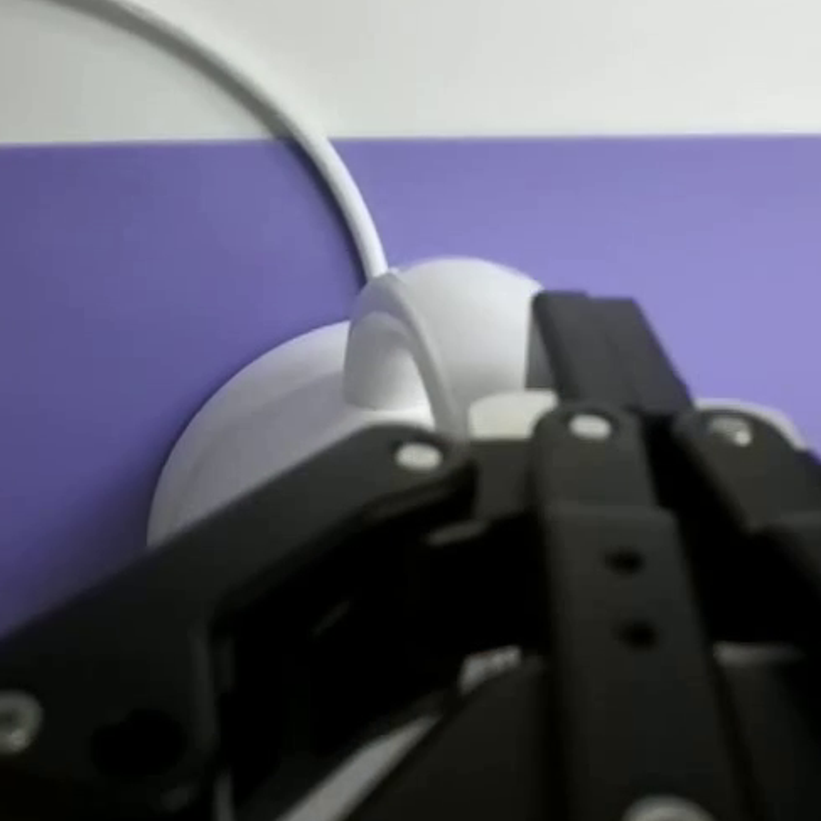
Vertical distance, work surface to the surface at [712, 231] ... 0 cm
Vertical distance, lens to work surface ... 32 cm
